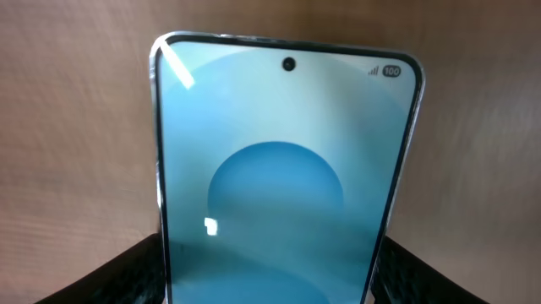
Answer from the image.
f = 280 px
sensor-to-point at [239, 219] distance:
0.08 m
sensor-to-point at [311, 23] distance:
0.07 m
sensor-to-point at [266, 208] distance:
0.08 m
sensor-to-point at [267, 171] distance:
0.08 m
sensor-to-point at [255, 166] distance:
0.08 m
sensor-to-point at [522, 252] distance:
0.10 m
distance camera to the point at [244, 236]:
0.08 m
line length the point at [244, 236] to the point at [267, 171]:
0.02 m
